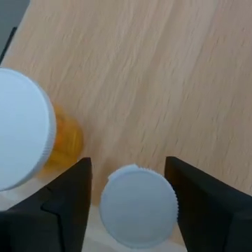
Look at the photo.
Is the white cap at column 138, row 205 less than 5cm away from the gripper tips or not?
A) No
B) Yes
B)
